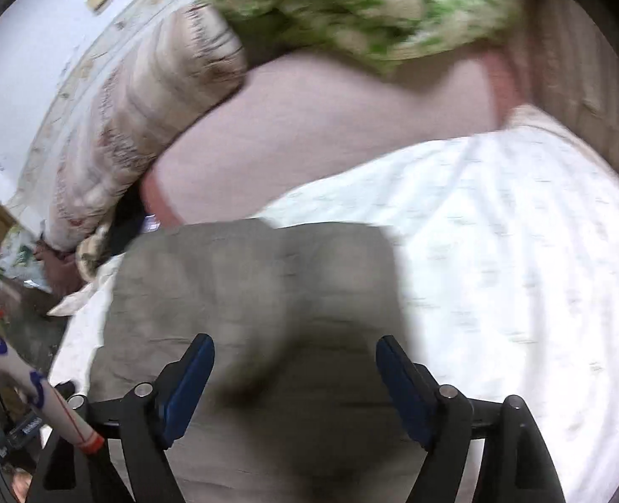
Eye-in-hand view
What depth would a depth sensor at the camera report for point x=460, y=207? Tell me briefly.
I'd estimate 26.9 centimeters.
Tell me: point x=419, y=283 or point x=218, y=71, which is nearer the camera? Tell me briefly.
Point x=419, y=283 is nearer.
Does point x=102, y=192 lie beyond 20 centimeters of the camera? True or false?
True.
Please tell me the depth of point x=188, y=135 as seen from the camera. Tell me briefly.
40.8 centimeters.
Range to point x=358, y=121? Tell me briefly.
Approximately 36.2 centimeters.
